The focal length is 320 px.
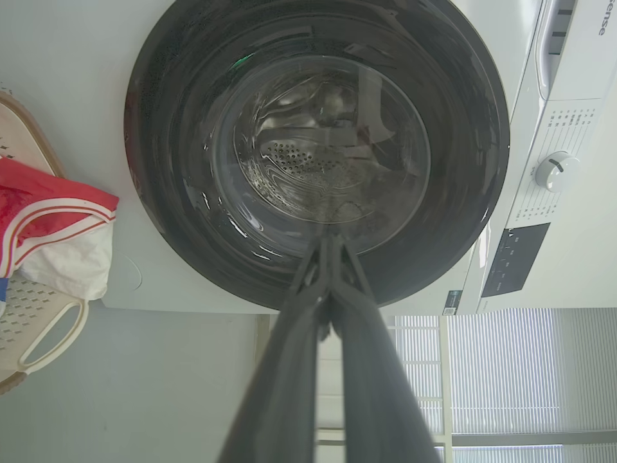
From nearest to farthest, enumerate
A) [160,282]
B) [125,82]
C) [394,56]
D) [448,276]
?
[394,56] < [125,82] < [448,276] < [160,282]

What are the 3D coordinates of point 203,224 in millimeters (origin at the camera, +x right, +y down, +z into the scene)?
(-154, -10, 480)

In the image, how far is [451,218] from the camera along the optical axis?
0.427 m

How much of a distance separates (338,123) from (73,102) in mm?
354

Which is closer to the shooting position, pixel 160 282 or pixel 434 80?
pixel 434 80

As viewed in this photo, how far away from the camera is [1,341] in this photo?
0.412 m

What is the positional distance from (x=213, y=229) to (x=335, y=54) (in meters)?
0.296

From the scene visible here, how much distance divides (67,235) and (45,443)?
15.76 inches

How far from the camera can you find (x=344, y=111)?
1.383ft

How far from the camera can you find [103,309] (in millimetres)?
709

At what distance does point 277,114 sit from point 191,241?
22.6 centimetres

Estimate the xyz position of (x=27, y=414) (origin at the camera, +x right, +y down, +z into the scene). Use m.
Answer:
(-0.460, 0.300, 0.541)

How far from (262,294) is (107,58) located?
38.6 cm

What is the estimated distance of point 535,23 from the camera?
304 mm

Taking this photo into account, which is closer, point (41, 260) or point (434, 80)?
point (434, 80)

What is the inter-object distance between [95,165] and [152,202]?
0.375 ft

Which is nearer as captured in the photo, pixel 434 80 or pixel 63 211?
pixel 434 80

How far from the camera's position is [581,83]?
0.340 metres

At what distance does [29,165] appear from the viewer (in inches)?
16.54

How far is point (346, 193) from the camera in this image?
491 mm

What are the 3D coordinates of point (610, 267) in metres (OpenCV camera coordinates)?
(0.570, 0.071, 0.526)

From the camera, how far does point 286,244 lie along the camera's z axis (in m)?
0.540

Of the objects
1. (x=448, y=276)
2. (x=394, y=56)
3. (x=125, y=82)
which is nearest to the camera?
(x=394, y=56)
